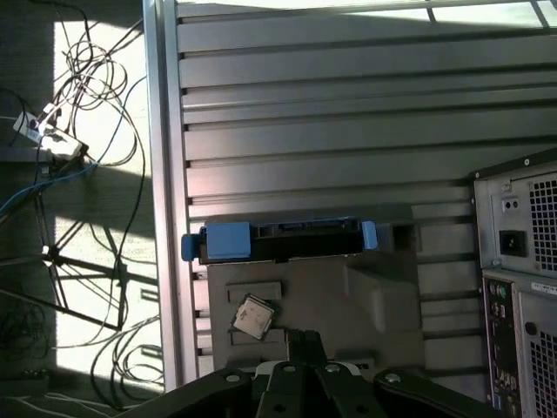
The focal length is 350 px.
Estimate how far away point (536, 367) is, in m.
0.283
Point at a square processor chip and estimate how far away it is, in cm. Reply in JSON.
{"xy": [253, 316], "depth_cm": 34.2}
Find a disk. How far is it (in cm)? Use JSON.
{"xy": [296, 238], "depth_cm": 21.0}
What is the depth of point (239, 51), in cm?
37.4
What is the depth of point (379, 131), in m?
0.369
